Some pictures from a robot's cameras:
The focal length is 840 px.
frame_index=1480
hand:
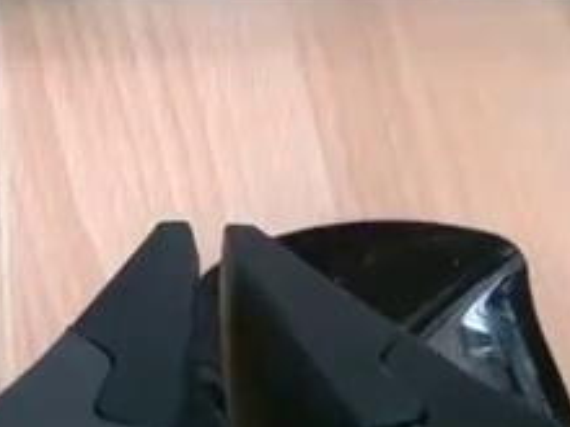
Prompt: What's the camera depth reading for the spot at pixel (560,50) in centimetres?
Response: 28.0 cm

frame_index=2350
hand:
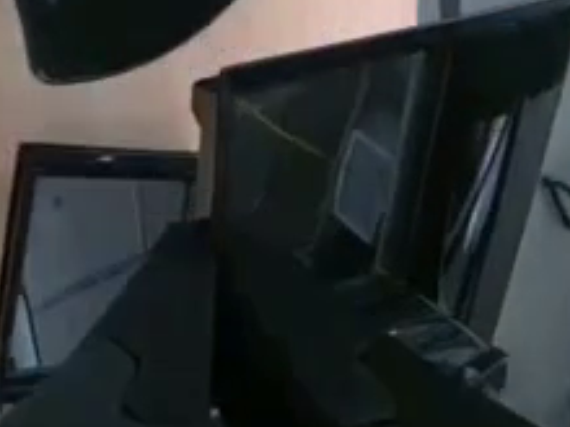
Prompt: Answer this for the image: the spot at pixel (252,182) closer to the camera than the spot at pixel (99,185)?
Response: Yes

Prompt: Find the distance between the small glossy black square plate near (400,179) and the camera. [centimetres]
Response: 13.8 cm

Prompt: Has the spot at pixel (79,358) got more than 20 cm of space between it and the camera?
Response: No

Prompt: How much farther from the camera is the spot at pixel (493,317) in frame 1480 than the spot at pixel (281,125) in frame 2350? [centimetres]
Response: 8.3 cm

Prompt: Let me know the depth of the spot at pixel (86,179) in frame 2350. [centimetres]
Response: 18.4 cm

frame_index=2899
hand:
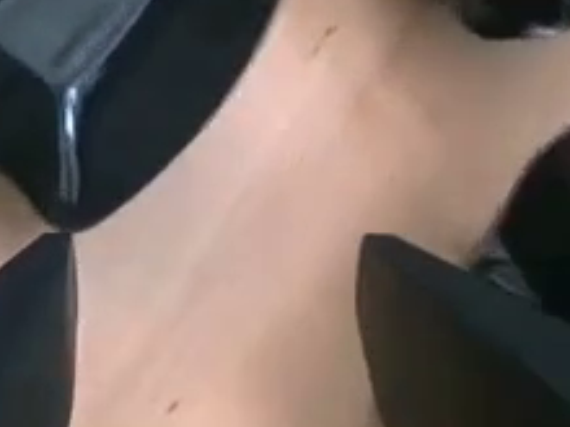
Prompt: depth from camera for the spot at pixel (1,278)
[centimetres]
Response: 8.4 cm

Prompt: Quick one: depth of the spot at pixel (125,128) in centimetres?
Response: 14.9 cm

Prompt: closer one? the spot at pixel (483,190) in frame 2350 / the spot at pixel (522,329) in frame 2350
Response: The spot at pixel (483,190) in frame 2350

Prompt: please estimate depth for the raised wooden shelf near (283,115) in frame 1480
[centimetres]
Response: 23.8 cm

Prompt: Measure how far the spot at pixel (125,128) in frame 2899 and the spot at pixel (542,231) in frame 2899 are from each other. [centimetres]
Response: 10.1 cm

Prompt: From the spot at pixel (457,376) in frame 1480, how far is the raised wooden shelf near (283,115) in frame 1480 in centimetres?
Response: 17.1 cm

